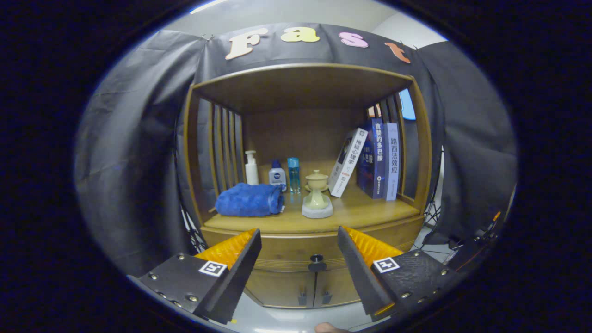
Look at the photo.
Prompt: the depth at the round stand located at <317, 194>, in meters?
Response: roughly 0.359 meters

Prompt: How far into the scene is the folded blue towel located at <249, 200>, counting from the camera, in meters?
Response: roughly 0.344 meters

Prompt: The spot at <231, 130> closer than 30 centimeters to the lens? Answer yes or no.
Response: no

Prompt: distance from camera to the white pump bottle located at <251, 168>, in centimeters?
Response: roughly 53.6 centimeters

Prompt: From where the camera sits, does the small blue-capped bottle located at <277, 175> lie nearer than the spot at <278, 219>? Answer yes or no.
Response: no

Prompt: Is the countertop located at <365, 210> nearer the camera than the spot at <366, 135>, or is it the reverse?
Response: the countertop located at <365, 210>

